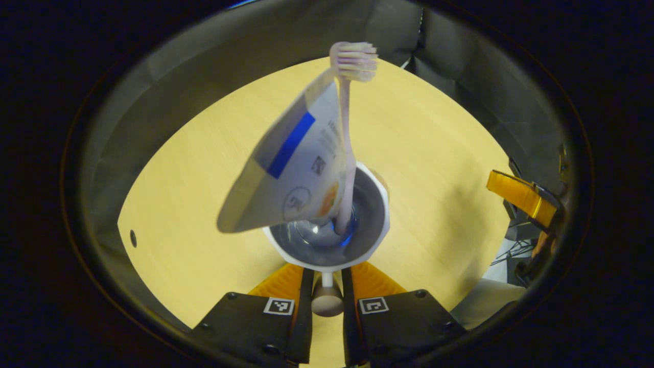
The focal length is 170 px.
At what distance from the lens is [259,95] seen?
31.4 centimetres

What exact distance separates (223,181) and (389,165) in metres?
0.284

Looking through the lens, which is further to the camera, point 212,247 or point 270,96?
point 270,96

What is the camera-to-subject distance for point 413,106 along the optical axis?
0.303 m

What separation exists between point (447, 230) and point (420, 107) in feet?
1.038

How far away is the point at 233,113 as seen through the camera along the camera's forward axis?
29.6 centimetres

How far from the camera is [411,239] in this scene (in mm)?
213

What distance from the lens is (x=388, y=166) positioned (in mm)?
253

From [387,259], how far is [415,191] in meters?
0.130

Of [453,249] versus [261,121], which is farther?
[261,121]

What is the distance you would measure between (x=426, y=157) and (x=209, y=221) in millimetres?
406

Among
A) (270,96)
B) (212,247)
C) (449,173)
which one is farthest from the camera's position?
(270,96)

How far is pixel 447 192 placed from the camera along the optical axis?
0.773 feet

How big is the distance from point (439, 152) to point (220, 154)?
430 millimetres

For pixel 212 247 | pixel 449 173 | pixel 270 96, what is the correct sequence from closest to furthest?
pixel 212 247 → pixel 449 173 → pixel 270 96

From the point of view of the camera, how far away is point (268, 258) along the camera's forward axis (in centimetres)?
19.8

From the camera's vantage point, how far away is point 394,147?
267mm

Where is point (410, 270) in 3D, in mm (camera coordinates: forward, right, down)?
(194, 129, 149)

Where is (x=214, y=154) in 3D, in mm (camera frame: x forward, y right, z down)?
(257, -220, -71)

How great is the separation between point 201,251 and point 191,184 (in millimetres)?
146

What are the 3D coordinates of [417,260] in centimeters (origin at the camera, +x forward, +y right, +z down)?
(20.0, 14.1, 13.2)

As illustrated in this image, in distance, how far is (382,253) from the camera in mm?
206

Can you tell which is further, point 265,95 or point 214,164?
point 265,95
